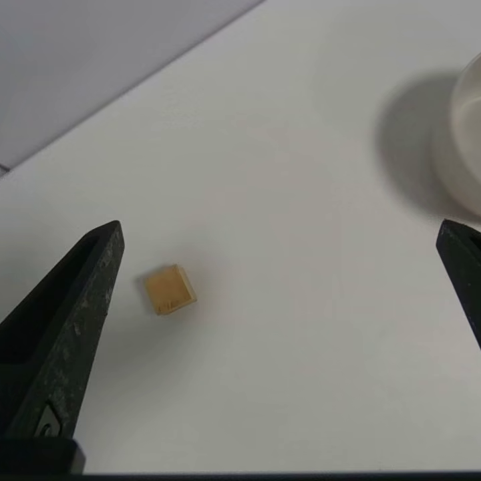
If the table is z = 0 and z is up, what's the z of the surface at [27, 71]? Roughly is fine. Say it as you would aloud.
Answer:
eight centimetres
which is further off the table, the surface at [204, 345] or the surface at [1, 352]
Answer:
the surface at [1, 352]
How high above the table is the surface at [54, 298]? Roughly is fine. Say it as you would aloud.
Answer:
twenty-two centimetres
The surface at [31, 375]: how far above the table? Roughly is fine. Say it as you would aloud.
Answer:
twenty-three centimetres
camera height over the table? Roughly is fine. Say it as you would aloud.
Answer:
thirty centimetres
